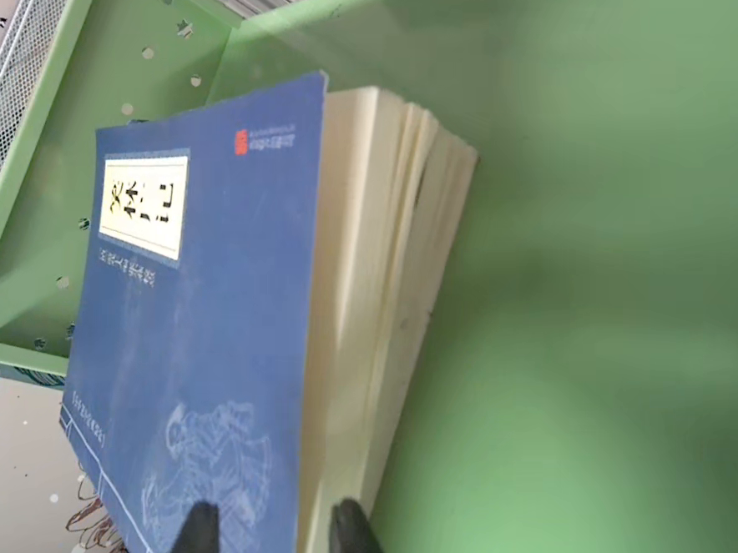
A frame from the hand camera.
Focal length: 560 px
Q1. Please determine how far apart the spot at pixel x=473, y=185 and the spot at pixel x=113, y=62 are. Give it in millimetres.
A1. 202 millimetres

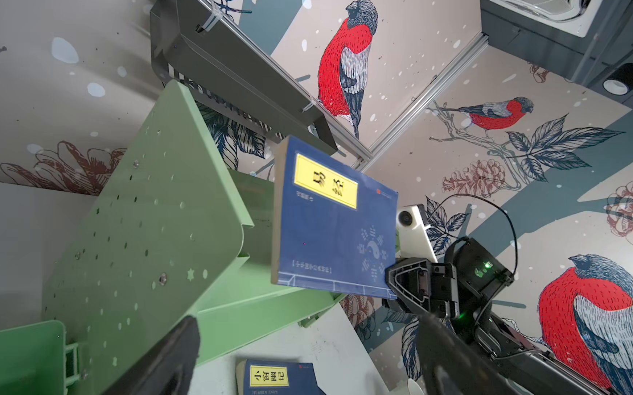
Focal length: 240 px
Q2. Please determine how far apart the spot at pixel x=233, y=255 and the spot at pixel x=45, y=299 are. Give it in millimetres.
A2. 373 millimetres

